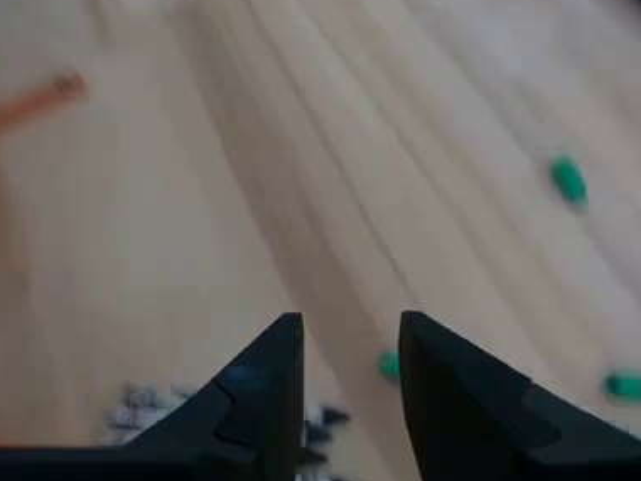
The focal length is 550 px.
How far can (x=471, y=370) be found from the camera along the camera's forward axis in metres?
0.079

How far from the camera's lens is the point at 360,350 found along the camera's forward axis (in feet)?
0.777

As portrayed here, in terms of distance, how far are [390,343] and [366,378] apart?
0.019m

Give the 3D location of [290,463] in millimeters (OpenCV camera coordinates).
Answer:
(-4, 33, 82)

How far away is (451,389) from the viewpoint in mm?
78

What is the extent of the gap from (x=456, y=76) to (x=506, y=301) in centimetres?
13.5

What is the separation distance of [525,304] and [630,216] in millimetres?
76

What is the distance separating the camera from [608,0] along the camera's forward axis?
34.4cm

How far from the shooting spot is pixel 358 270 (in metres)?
0.254

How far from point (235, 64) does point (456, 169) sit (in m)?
0.138

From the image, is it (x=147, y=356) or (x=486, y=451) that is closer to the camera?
(x=486, y=451)

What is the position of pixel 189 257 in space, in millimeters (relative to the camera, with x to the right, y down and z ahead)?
(-62, 8, 255)

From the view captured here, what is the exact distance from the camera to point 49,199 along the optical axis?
0.875 ft

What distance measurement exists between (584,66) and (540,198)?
0.098 metres

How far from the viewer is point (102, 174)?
27.5 cm

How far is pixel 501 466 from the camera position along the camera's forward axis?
63 mm

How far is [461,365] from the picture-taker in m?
0.080

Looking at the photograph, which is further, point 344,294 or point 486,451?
point 344,294

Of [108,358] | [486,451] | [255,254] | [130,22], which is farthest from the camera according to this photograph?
[130,22]

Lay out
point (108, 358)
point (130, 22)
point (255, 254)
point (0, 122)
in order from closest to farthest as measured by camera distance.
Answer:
1. point (108, 358)
2. point (255, 254)
3. point (0, 122)
4. point (130, 22)

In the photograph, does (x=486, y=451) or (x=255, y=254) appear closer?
(x=486, y=451)

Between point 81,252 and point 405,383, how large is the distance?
20.2cm

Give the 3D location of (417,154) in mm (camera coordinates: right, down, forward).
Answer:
(50, -45, 286)
